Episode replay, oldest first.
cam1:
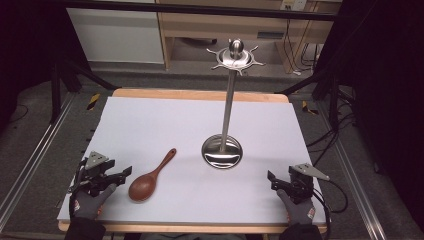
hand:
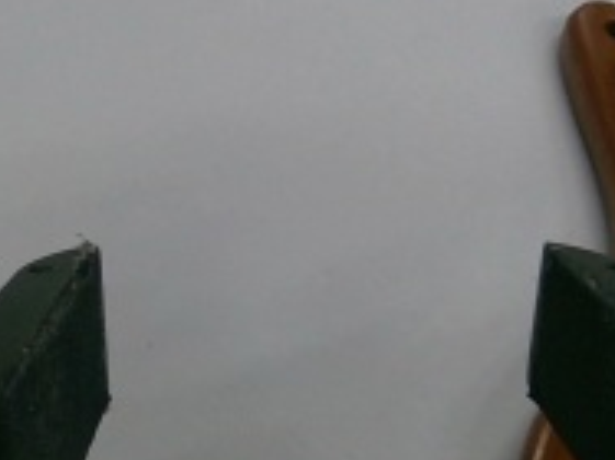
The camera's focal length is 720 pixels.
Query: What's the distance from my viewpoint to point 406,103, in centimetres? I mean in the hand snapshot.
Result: Around 21.1 cm.
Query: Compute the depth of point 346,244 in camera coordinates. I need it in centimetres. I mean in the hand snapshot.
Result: Around 17.8 cm.
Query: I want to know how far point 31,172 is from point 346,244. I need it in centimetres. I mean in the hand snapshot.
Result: Around 8.2 cm.
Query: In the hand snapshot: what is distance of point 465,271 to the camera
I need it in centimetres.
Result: Around 17.9 cm.
